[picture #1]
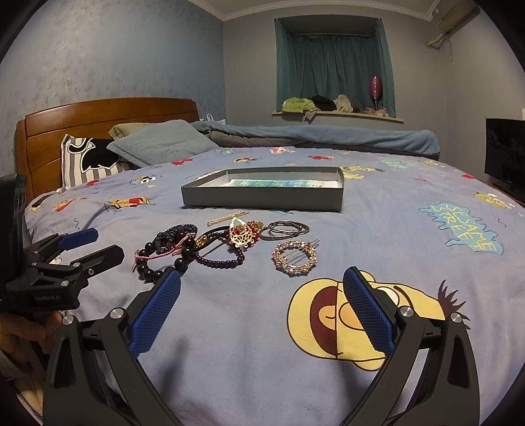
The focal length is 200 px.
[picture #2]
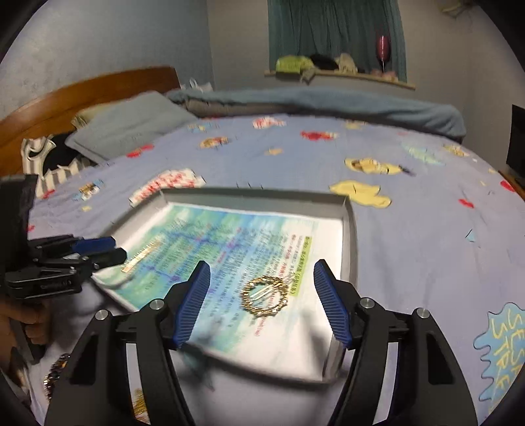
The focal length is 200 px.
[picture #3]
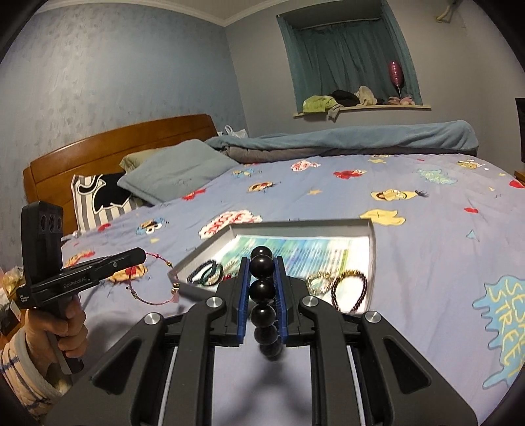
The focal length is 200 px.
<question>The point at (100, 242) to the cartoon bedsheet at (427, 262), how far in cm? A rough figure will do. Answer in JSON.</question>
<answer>{"value_cm": 92}</answer>
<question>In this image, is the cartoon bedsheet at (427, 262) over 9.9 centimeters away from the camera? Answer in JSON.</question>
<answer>{"value": true}</answer>
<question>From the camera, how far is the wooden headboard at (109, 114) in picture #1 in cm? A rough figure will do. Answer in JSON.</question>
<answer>{"value_cm": 97}</answer>
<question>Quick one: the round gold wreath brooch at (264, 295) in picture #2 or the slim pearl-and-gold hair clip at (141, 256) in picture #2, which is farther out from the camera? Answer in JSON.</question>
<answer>{"value": "slim pearl-and-gold hair clip"}</answer>
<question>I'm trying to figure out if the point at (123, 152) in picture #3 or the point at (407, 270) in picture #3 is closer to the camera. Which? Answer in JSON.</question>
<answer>{"value": "point at (407, 270) in picture #3"}</answer>
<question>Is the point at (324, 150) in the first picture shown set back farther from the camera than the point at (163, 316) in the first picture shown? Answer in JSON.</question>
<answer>{"value": true}</answer>
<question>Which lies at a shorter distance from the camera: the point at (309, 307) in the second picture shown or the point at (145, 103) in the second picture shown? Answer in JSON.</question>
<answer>{"value": "point at (309, 307) in the second picture shown"}</answer>
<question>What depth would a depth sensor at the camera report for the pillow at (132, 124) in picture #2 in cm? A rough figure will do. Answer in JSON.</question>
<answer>{"value_cm": 76}</answer>
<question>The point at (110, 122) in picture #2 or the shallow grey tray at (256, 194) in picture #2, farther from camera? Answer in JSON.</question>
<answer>{"value": "point at (110, 122) in picture #2"}</answer>
